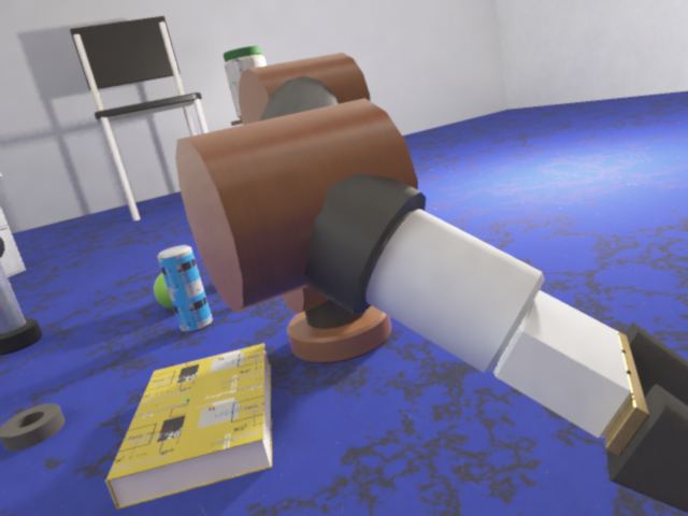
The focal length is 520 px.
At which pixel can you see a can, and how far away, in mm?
[185,288], 822 mm

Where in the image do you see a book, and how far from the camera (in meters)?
[197,428], 0.510 meters

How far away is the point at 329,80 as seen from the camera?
1.801 feet

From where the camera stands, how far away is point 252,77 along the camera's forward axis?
54.2cm

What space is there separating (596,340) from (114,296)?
108.8 cm

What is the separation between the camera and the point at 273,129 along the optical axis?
28.8cm

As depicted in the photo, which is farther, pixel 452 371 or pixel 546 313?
pixel 452 371

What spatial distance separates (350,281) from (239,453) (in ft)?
0.904

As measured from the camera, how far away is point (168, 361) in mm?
755

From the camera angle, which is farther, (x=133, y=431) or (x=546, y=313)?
(x=133, y=431)

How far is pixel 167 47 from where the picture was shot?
250.3 cm

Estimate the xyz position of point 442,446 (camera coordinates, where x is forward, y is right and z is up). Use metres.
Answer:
(0.459, 0.086, -0.165)

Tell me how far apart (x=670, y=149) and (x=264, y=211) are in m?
1.489

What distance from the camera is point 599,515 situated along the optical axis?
35.9 cm

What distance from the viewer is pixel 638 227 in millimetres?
887

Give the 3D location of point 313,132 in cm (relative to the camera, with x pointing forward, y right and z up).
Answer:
(28.8, -1.7, 6.9)

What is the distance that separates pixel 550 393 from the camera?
0.229 meters

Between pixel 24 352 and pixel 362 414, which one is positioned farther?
pixel 24 352

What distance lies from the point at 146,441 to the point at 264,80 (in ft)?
1.225
